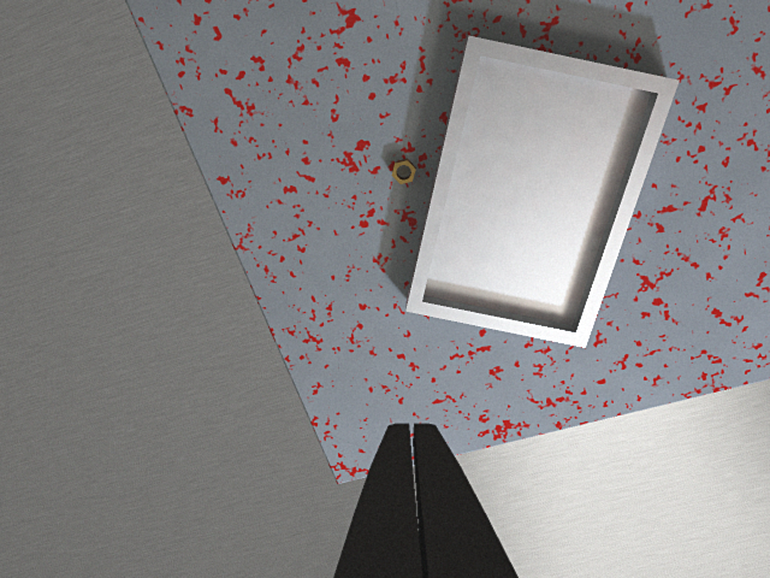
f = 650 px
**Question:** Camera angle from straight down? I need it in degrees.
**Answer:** 22 degrees

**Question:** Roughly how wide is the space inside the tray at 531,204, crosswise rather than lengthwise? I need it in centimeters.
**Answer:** 9.8cm

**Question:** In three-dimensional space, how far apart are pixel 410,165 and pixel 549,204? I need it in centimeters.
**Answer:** 8.5cm

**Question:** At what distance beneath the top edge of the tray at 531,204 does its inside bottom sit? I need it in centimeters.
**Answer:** 1.1cm

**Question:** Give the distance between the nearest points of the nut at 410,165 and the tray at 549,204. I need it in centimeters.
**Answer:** 1.2cm

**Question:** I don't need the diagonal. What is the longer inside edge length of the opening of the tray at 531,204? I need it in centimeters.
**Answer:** 14.6cm

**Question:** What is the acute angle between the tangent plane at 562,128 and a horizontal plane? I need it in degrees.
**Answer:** 0 degrees

